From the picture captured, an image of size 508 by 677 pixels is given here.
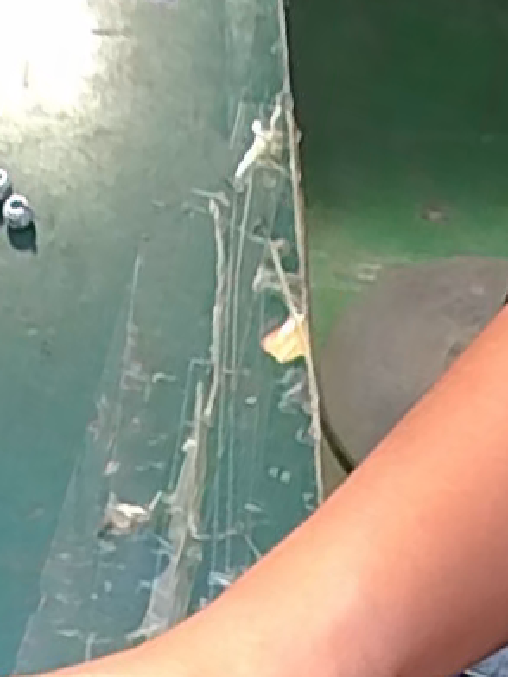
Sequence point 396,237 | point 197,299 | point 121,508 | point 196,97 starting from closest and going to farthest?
point 121,508
point 197,299
point 196,97
point 396,237

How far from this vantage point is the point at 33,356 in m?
0.348

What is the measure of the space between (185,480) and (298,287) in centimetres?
8.3

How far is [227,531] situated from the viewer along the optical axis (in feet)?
1.025

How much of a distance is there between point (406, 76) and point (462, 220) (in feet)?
0.829

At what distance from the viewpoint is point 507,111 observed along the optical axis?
1.511 metres

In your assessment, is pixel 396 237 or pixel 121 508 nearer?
pixel 121 508

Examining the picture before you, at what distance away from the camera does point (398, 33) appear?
1.548m

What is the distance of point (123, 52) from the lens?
1.416 feet

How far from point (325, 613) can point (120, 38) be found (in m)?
0.279

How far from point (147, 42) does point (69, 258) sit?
0.111m

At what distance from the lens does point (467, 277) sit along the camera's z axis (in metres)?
1.288

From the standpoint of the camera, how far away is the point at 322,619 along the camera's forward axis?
0.228 m

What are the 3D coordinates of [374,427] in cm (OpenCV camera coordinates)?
(13.1, 9.9, 117.1)

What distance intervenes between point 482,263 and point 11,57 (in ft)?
3.110

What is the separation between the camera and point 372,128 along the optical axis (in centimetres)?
147.3

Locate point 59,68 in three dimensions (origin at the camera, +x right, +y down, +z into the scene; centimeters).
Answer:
(-7.6, -10.3, 42.6)

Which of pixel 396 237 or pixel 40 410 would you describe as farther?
pixel 396 237

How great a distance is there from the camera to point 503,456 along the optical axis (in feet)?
0.896

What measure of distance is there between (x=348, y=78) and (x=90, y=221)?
45.93 inches

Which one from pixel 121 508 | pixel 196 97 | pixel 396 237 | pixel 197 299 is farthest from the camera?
pixel 396 237

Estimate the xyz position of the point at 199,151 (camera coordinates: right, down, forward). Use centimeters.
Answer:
(-2.1, -6.7, 40.4)
